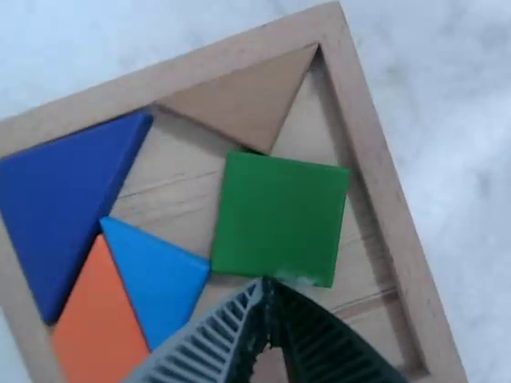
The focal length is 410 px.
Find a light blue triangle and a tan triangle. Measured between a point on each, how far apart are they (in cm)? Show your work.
Light blue triangle: at (160, 273), depth ≈ 10.8 cm
Tan triangle: at (246, 97), depth ≈ 10.5 cm
Gap in the image plane ≈ 5.0 cm
Depth gap = 10.8 − 10.5 = 0.3 cm
Distance = √(gap in the image plane² + depth gap²) = √(5.0² + 0.3²) = 5.0 cm
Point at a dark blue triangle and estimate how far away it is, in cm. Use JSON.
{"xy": [58, 196], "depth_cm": 10.5}
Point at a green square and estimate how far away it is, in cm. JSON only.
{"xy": [278, 219], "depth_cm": 10.9}
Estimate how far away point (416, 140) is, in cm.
11.5
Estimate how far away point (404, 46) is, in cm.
11.2
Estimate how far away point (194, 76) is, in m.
0.105
